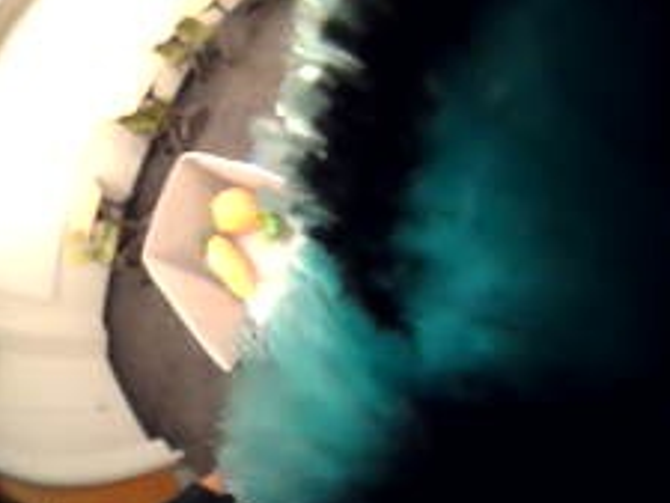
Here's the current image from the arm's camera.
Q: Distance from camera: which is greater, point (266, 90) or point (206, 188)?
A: Point (266, 90).
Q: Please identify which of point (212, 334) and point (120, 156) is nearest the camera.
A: Point (212, 334).
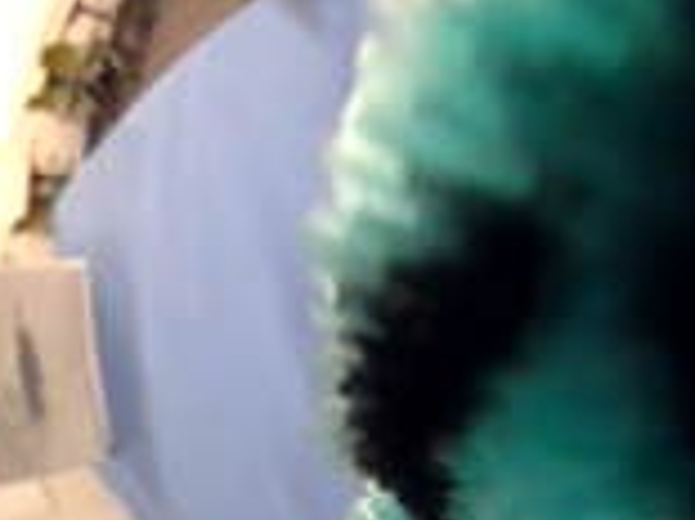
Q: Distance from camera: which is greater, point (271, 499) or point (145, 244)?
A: Point (145, 244).
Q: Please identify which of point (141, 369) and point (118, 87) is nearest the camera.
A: Point (141, 369).
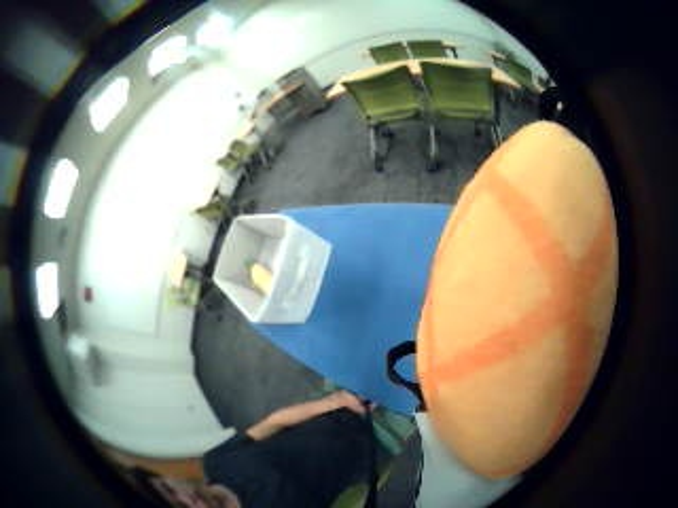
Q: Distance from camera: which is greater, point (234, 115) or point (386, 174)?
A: Point (234, 115).
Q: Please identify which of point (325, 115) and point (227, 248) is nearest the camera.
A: Point (227, 248).
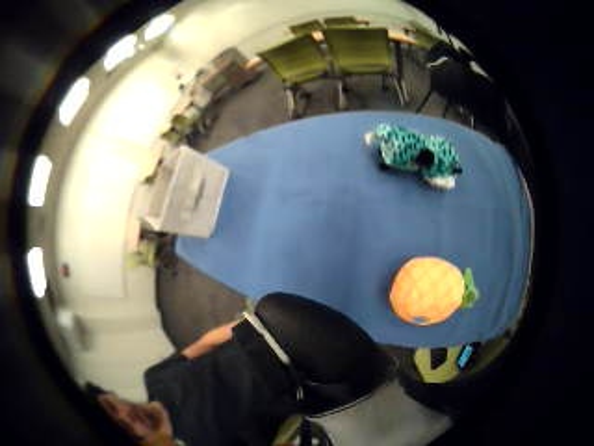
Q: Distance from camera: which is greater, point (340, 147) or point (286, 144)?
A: Point (286, 144).
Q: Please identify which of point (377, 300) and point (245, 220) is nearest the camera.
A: Point (377, 300).
